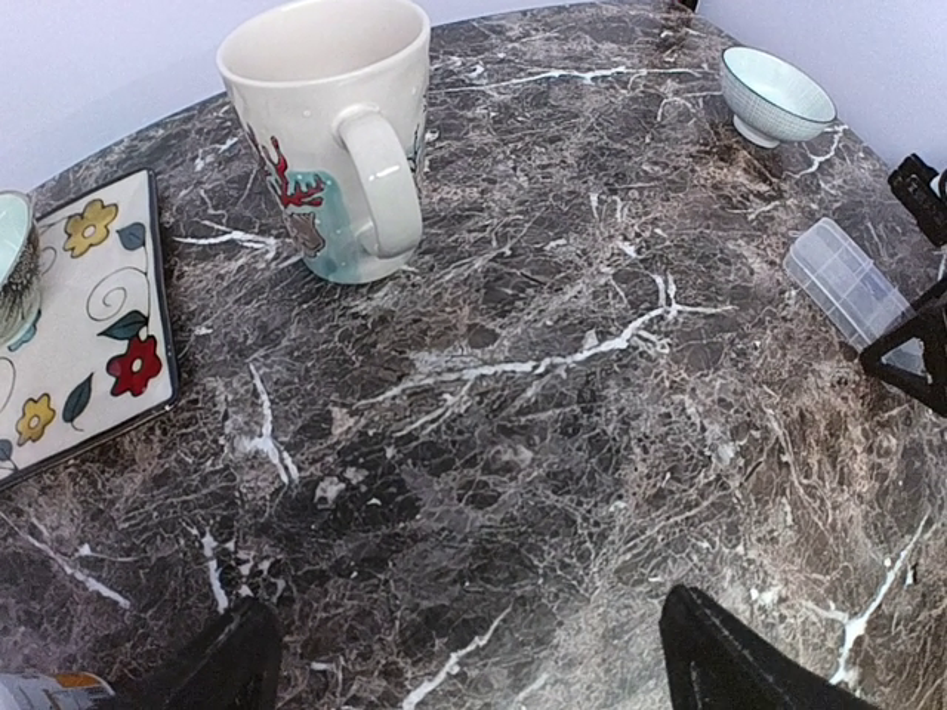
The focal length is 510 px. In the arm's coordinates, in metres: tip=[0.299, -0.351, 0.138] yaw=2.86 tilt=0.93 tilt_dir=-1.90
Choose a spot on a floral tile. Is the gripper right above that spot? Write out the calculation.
Floral tile: pixel (91, 370)
Going straight down, the gripper lands at: (455, 622)
Error right in the image ≈ -0.213 m
Error up in the image ≈ 0.116 m
Image right, in the arm's axes = (cos(yaw), sin(yaw)) = (cos(2.86), sin(2.86)) = (-0.961, 0.278)
Image up, in the arm's axes = (-sin(yaw), cos(yaw)) = (-0.278, -0.961)
Move = error right × image right + error up × image up = -0.213 × (-0.961, 0.278) + 0.116 × (-0.278, -0.961) = (0.172, -0.171) m
New position = tip + move = (0.299, -0.351) + (0.172, -0.171) = (0.471, -0.522) m
Distance to move = √(0.172² + (-0.171)²) = 0.243 m
Lined up (within 0.02 m)? 0.243 ≥ 0.02, so no
